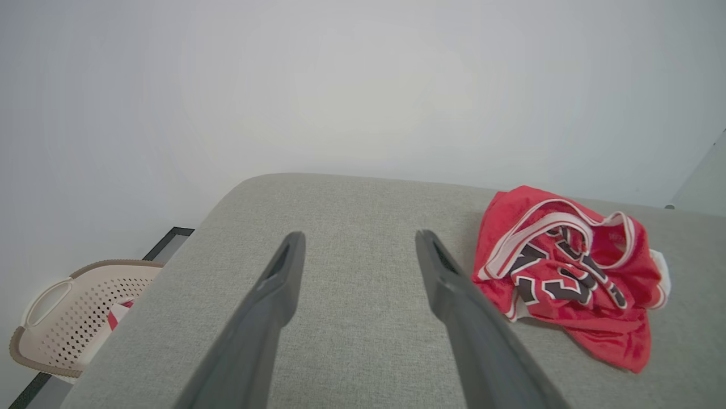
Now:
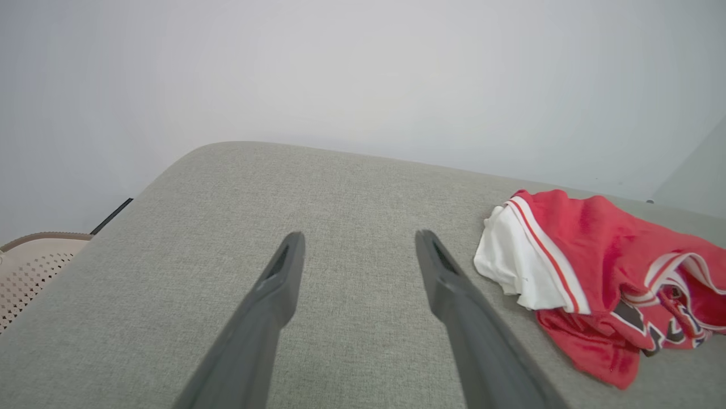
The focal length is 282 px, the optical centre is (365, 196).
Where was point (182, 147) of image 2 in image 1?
[224, 180]
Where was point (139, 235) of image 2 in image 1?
[211, 258]
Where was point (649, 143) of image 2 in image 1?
[661, 151]
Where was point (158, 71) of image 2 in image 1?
[206, 116]
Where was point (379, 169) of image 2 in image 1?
[406, 192]
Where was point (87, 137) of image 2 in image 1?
[140, 175]
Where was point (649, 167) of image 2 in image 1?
[663, 174]
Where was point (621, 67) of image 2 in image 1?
[623, 84]
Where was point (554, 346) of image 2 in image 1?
[573, 338]
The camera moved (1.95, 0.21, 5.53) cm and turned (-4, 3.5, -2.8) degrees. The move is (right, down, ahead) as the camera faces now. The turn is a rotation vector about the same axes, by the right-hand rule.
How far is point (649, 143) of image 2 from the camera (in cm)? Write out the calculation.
In image 1: (661, 151)
Lens distortion: too large to triangulate
Depth by eye ≈ 59.4 cm
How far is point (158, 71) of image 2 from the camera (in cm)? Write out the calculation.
In image 1: (206, 116)
Lens distortion: too large to triangulate
Depth by eye ≈ 53.5 cm
